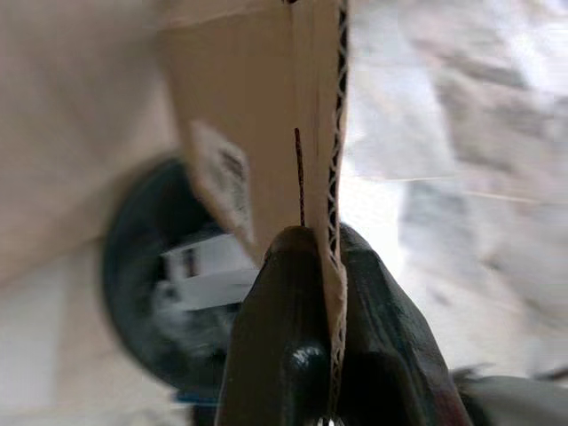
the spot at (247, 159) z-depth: 0.148 m.
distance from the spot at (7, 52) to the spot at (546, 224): 1.041 m.
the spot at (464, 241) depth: 0.808 m.
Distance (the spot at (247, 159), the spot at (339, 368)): 0.103 m.
